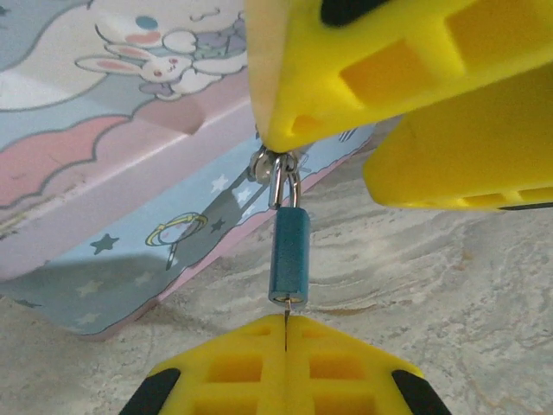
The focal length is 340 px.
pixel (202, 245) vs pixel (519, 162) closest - Pixel (519, 162).
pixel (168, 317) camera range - 12.5 centimetres.
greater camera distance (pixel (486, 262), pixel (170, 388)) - Pixel (486, 262).
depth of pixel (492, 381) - 12.2 centimetres.
